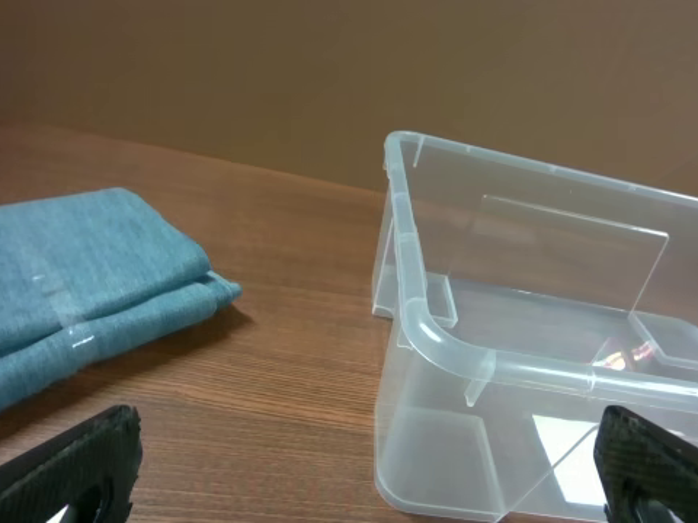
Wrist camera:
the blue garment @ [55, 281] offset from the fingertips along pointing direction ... 19 centimetres
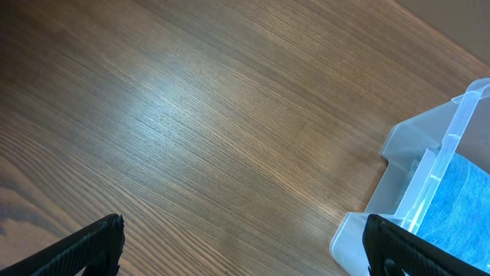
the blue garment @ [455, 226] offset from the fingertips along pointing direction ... 16 centimetres
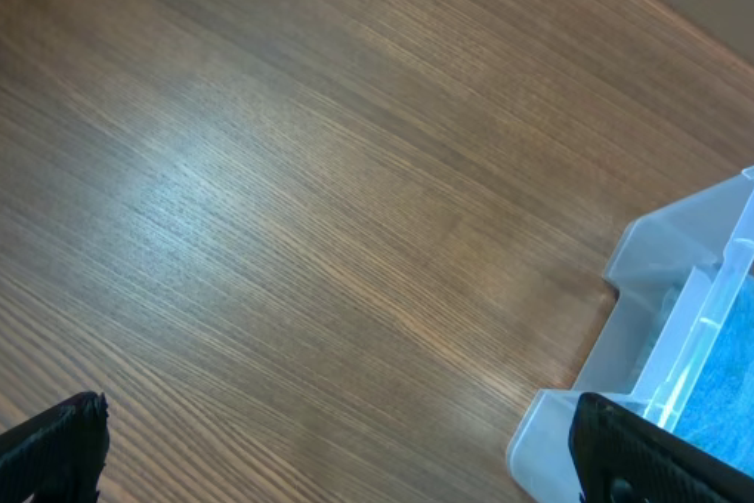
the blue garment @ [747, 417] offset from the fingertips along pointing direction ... 16 centimetres
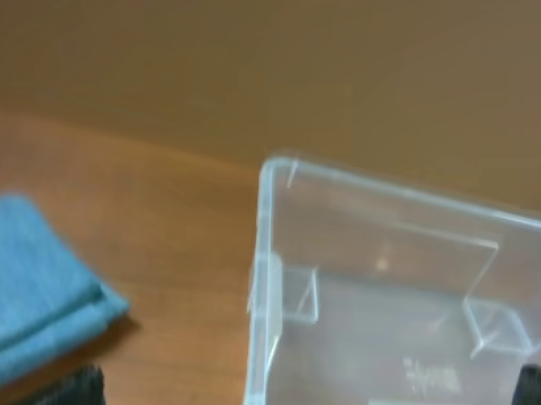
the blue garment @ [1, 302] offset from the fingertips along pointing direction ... 19 centimetres
